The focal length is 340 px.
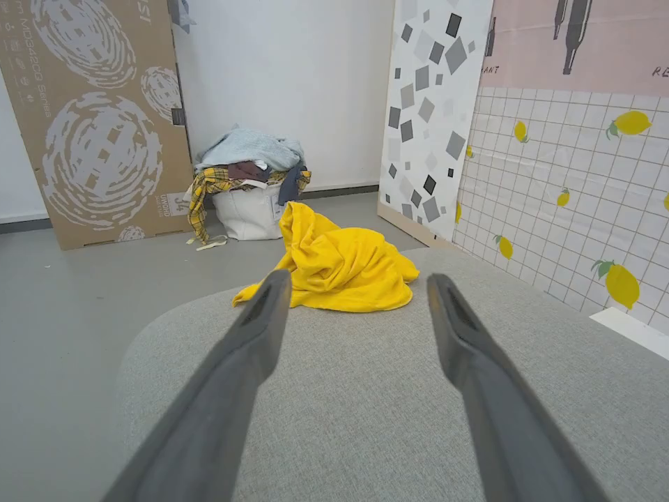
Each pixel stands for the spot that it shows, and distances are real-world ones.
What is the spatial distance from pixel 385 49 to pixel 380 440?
1.955 m

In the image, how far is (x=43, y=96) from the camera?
3.718 ft

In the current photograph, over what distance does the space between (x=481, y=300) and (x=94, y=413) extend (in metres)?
0.800

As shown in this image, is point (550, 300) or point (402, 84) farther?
point (402, 84)

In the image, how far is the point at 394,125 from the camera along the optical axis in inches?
58.24

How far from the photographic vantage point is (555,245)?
92.2 centimetres

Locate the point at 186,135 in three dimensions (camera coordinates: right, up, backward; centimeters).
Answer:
(-58.6, 45.9, -137.8)

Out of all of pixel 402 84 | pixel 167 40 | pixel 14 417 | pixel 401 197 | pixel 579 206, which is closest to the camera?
pixel 14 417

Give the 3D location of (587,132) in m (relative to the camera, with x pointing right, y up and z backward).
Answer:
(0.612, 0.287, -0.793)

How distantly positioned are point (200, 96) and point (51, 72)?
551 mm

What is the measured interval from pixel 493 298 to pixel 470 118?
864 millimetres

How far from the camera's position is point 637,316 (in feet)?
2.494

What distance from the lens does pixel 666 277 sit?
2.286 feet

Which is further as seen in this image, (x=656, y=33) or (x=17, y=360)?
(x=17, y=360)

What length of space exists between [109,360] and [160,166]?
82.5 cm

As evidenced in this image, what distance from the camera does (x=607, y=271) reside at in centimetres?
80.9

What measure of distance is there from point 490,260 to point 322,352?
0.957m

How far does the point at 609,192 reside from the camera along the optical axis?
774 millimetres

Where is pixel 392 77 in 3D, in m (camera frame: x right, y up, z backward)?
(0.248, 0.732, -1.429)

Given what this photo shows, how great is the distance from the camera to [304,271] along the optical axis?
40.4cm

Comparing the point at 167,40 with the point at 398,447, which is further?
the point at 167,40

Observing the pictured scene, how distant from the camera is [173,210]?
1.496 meters

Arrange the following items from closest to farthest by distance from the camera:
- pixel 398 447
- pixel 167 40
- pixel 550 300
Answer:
pixel 398 447 → pixel 550 300 → pixel 167 40
